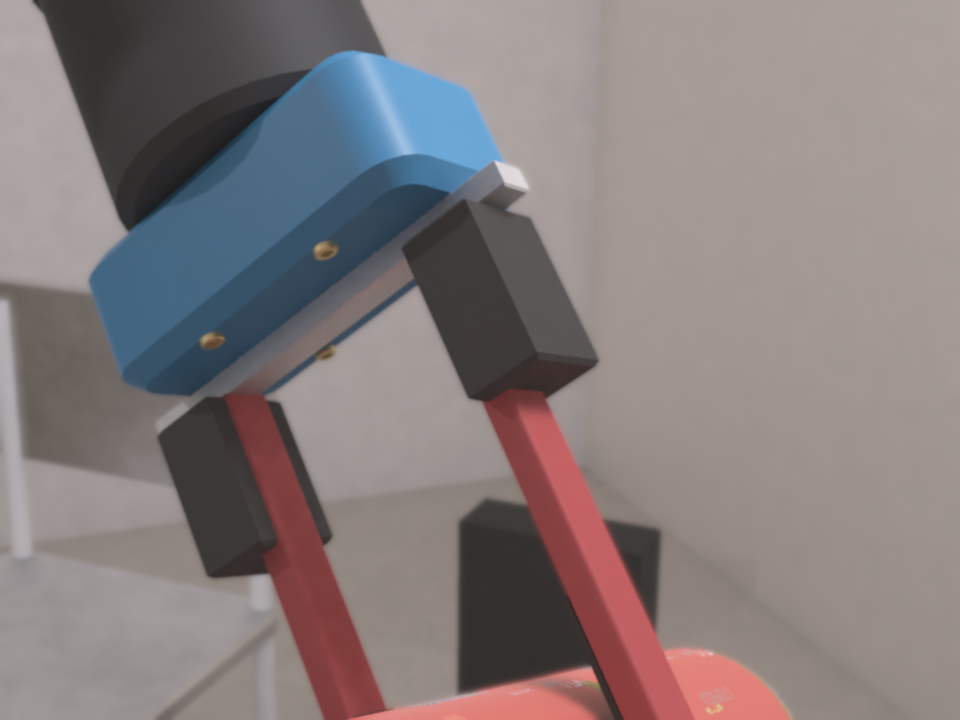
Is the surface at (526, 467) out past 0.6 m from the camera? (Y/N)
N

i need the depth for the surface at (139, 248)
Report lengths in meters. Just the number.
0.30

depth of the surface at (425, 61)
Report lengths in meters. Just the number.
3.17

